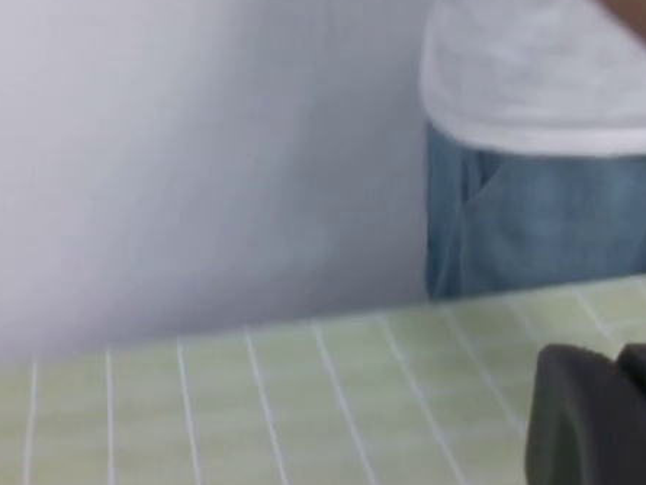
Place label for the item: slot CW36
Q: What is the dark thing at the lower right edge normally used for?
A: Gripping and picking things up
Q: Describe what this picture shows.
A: A blurry view over a light green surface with white grid lines shows a plain pale backdrop behind it, a person in a white top and blue jeans at the right, and part of a dark gripper in the lower corner.
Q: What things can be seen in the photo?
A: Checked green surface, pale backdrop, person, dark gripper
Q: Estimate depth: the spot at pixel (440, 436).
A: Approx. 0.532 m
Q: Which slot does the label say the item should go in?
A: CW36
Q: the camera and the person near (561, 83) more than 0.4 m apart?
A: Yes
